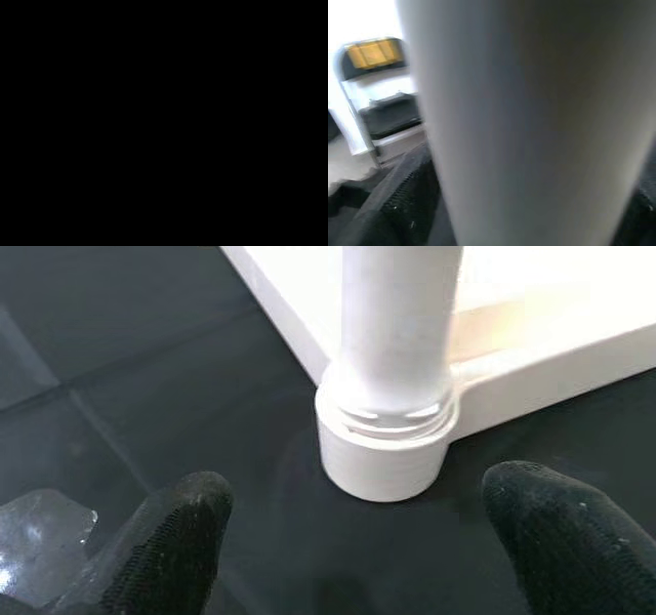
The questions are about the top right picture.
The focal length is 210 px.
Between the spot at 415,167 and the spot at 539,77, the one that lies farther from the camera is the spot at 415,167.
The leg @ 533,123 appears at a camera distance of 0.050 metres.
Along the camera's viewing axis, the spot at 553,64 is 0.045 metres out.
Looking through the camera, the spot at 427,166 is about 0.070 metres away.
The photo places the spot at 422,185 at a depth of 0.068 metres.
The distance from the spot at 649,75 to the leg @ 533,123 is 0.029 metres.
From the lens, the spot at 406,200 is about 0.063 metres away.
